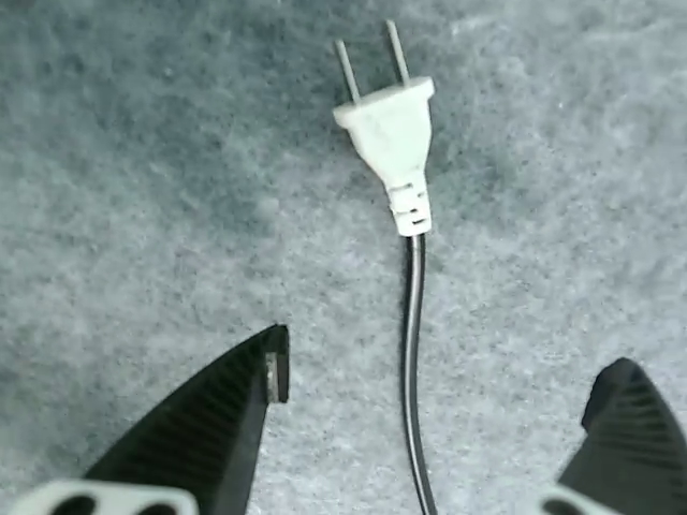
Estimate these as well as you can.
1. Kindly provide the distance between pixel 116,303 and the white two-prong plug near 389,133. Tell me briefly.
Approximately 0.098 m.
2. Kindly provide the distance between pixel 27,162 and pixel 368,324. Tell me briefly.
Approximately 0.110 m.
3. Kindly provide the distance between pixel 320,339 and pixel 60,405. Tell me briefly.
Approximately 0.091 m.
